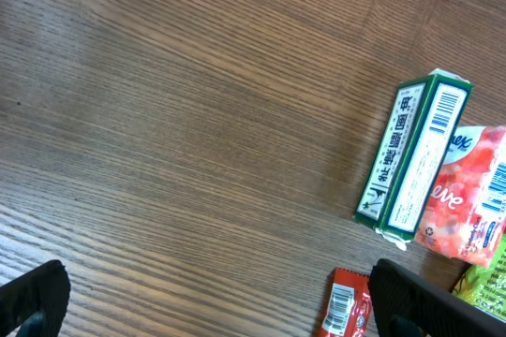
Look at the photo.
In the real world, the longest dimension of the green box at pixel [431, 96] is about 9.7 cm.
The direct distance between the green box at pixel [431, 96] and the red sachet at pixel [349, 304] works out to 14.0 cm.
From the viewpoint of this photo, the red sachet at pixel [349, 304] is 20.4 cm away.
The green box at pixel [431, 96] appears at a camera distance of 16.7 cm.
